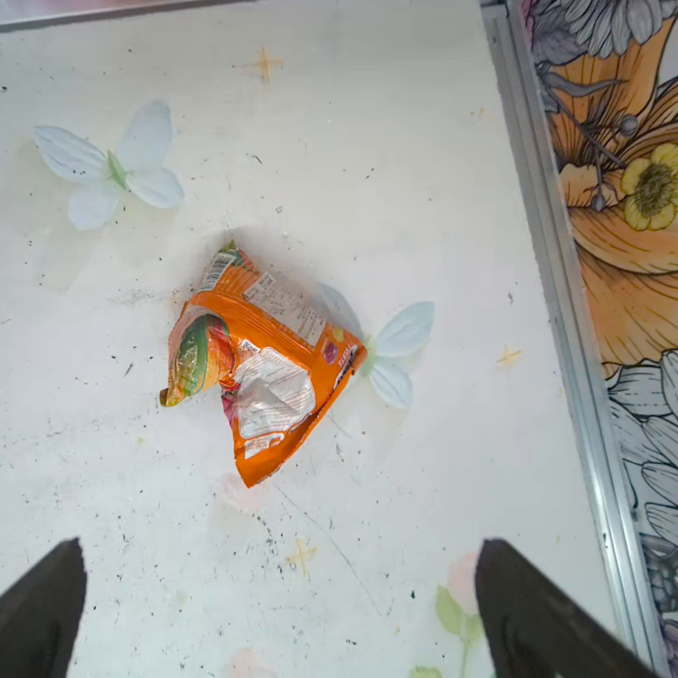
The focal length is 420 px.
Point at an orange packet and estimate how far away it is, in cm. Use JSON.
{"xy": [253, 341], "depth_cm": 26.5}
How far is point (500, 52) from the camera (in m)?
0.39
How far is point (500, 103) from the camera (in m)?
0.37
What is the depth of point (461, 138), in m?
0.36
